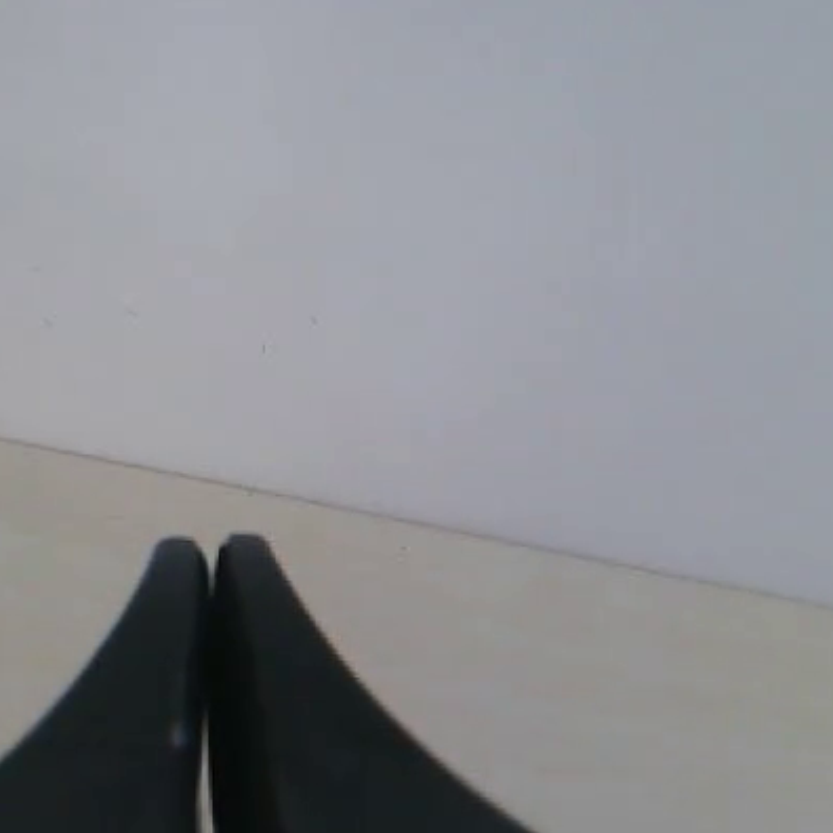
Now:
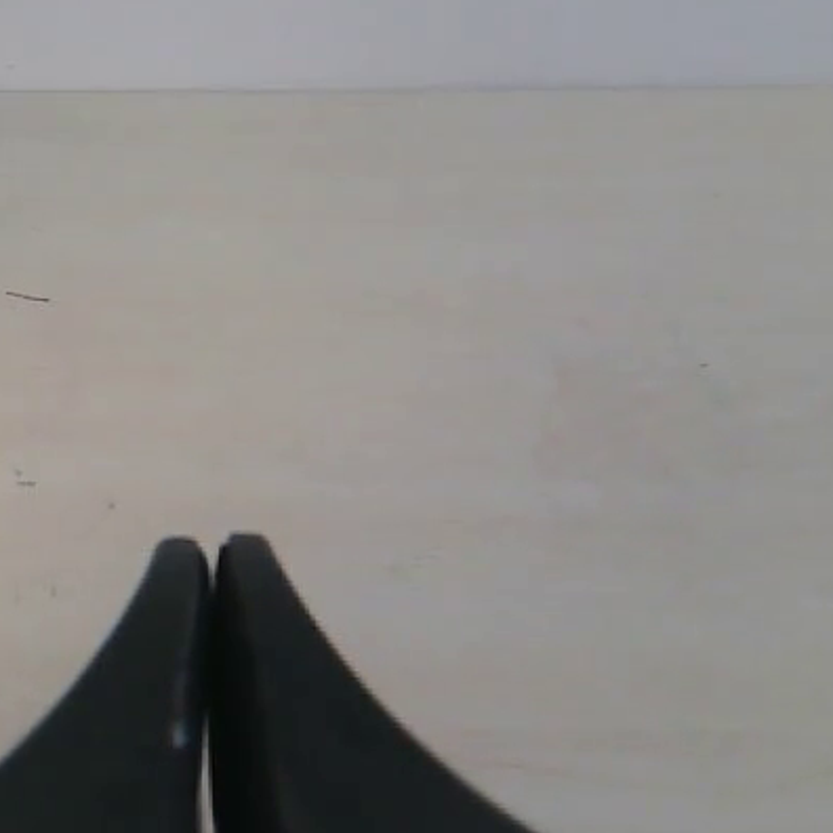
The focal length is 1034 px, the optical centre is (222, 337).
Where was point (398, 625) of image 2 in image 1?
out of view
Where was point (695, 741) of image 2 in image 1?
out of view
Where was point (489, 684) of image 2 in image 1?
out of view
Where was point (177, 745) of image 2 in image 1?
on the gripper
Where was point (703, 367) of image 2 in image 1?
out of view
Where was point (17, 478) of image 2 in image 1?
out of view
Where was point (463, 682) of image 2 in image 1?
out of view
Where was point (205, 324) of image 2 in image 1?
out of view
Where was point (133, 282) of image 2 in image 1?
hidden
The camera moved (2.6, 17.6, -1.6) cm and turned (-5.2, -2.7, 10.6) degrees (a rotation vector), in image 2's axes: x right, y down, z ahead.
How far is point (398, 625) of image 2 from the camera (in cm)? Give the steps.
Match in image 1: out of view, so can't triangulate
Depth ≈ 32.3 cm
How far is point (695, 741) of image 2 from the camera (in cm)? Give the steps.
Match in image 1: out of view, so can't triangulate
Depth ≈ 28.8 cm
